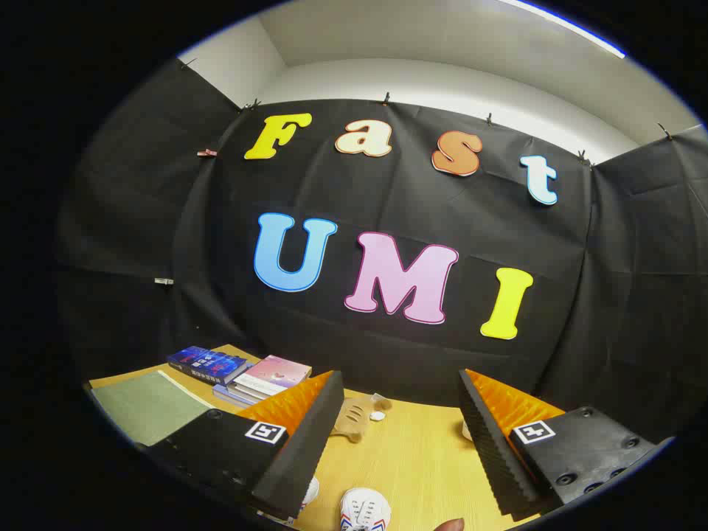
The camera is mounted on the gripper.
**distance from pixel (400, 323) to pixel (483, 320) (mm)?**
302 mm

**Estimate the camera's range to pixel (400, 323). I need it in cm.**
81.0 cm

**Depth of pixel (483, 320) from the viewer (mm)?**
754 mm

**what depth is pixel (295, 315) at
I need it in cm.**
90.0 cm

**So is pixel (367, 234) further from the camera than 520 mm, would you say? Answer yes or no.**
yes

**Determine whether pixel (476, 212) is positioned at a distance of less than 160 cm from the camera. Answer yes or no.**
yes

